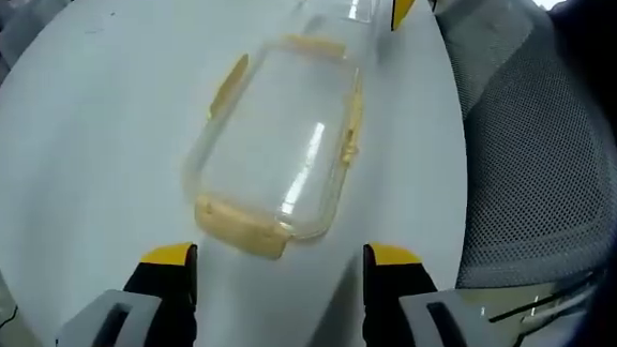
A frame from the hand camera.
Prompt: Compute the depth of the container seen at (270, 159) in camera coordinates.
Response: about 16.7 cm

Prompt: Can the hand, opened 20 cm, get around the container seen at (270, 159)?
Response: yes

